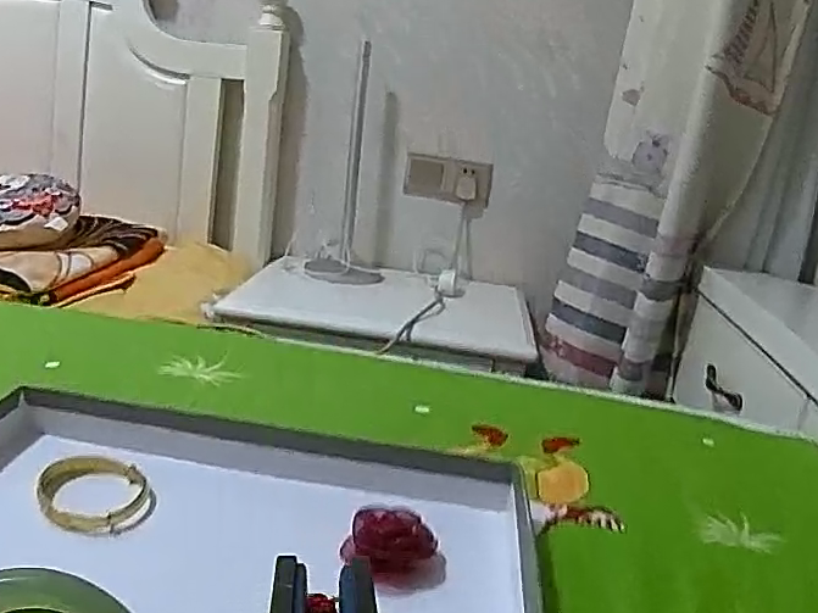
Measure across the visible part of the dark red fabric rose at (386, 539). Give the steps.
Actual size ≈ 3.9 cm
Edges: (352, 526), (431, 558)
Size in the image = √((431 − 352)² + (558 − 526)²) = 85 px
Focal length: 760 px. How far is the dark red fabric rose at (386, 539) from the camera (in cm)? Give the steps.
Distance from the camera = focal length × actual size ÷ size in the image = 760 × 3.9 ÷ 85 = 34.9 cm
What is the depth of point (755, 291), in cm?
80.8
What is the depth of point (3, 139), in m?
1.59
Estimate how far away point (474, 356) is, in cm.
117.6
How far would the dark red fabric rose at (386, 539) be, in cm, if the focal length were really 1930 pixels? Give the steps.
Distance from the camera = focal length × actual size ÷ size in the image = 1930 × 3.9 ÷ 85 = 88.6 cm
